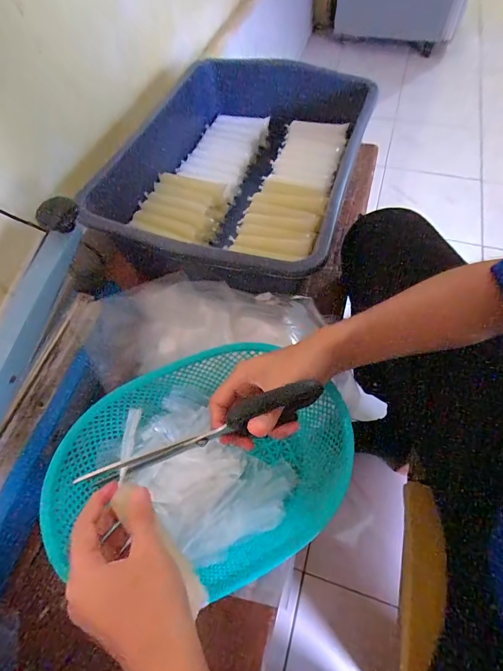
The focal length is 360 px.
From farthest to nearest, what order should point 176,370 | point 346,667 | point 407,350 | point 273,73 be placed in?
point 273,73, point 346,667, point 176,370, point 407,350

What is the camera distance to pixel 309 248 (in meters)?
0.512

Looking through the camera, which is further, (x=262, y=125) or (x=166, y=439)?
(x=262, y=125)

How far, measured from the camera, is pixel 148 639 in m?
0.238

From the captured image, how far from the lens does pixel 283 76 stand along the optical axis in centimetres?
75.3

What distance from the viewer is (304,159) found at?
0.666 metres

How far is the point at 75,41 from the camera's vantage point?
0.700 m

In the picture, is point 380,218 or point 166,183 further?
point 166,183

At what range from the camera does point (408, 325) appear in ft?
1.227

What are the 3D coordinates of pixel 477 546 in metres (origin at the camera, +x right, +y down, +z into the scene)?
(0.272, 0.254, 0.431)

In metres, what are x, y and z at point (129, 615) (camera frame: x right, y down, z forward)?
(-0.082, 0.190, 0.243)

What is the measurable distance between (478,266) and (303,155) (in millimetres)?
420

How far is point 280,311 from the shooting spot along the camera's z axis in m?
0.514

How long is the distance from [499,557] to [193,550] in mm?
352

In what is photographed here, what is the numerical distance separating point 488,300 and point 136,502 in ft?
1.273

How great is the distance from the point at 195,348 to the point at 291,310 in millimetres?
146

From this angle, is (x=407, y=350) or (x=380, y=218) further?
(x=380, y=218)

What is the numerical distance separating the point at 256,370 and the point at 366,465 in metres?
0.517

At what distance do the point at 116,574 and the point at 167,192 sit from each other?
22.59 inches

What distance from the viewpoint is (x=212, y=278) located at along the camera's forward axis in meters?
0.482

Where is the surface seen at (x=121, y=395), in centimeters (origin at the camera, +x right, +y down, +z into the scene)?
(-15.2, 6.9, 41.6)

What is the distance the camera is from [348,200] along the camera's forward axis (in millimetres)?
706

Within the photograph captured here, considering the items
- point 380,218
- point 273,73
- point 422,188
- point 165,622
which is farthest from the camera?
point 422,188
